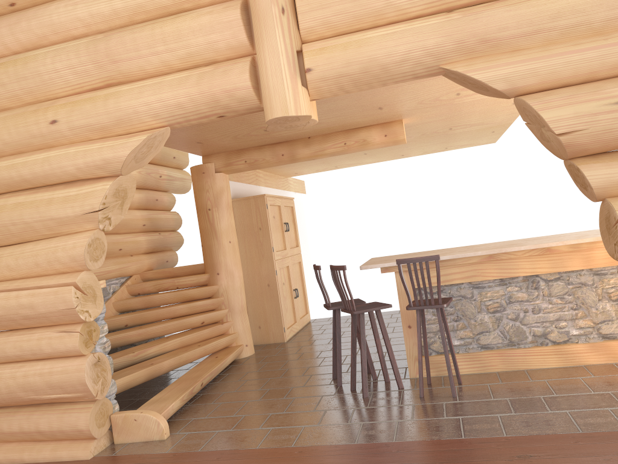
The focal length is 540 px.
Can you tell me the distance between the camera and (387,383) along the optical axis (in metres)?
5.61

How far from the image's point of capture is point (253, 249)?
28.5ft

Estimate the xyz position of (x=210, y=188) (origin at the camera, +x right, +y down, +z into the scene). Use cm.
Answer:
(-145, -65, 790)

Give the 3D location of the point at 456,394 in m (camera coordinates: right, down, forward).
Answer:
(1.37, 1.51, 4.98)

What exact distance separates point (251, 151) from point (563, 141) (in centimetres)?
485

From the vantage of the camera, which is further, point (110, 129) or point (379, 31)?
point (110, 129)

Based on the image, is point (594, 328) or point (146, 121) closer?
point (146, 121)

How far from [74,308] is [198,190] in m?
3.51

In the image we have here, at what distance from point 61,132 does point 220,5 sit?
69.7 inches

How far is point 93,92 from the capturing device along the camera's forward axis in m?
4.67

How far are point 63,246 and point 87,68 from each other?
1569 millimetres

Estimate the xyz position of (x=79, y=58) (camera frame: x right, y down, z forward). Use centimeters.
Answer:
(-197, -148, 460)

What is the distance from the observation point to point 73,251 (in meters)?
4.74

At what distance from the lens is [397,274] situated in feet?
18.7

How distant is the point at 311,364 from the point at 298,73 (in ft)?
13.2

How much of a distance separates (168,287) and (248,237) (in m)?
1.55

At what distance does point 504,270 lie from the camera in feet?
17.9

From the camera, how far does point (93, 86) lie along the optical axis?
4.72 m

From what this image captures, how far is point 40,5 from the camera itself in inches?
190

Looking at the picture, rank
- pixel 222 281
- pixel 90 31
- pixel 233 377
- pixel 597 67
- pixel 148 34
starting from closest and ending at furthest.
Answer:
pixel 597 67 → pixel 148 34 → pixel 90 31 → pixel 233 377 → pixel 222 281

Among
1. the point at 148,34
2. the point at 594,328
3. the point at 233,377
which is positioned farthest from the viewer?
the point at 233,377

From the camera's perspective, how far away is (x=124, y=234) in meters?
7.84

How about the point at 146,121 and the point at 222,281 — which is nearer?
the point at 146,121
